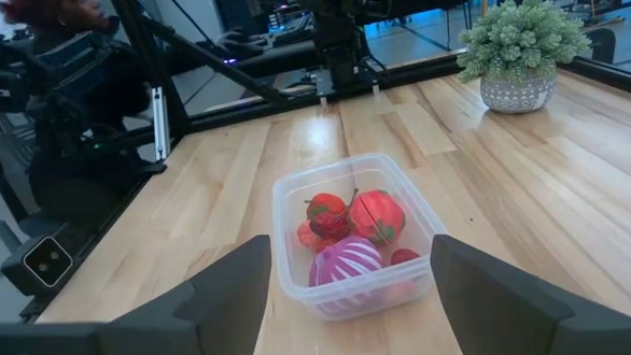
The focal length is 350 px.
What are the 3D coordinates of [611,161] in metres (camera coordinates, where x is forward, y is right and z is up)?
(0.346, 0.302, 0.016)

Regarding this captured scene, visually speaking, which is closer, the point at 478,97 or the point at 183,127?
the point at 478,97

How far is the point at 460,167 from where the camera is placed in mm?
401

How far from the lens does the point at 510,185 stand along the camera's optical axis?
0.350 meters

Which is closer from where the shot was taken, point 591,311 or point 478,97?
point 591,311

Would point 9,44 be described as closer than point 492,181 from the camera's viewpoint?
No

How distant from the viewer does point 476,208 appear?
13.09 inches

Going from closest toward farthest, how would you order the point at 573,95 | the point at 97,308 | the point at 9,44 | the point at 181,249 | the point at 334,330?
1. the point at 334,330
2. the point at 97,308
3. the point at 181,249
4. the point at 573,95
5. the point at 9,44

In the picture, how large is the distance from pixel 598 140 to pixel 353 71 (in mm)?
438

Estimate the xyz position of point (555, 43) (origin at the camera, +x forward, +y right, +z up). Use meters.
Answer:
(0.405, 0.283, 0.158)

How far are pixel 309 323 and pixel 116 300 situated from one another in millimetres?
205

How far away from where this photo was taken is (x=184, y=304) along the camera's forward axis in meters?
0.063

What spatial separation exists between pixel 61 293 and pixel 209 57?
0.484 meters

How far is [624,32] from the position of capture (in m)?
3.132

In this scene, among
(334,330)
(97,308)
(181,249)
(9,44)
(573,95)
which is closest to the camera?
(334,330)

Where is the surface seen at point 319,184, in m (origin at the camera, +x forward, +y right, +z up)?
(0.362, 0.004, -0.007)

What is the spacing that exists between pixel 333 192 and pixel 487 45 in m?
0.292

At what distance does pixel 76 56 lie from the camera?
0.772m

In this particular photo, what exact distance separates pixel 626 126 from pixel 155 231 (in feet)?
1.889

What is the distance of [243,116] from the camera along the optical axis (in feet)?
2.427

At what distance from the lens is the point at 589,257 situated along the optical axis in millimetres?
254

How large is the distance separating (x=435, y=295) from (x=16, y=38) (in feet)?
2.846

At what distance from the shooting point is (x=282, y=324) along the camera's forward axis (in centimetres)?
26.8
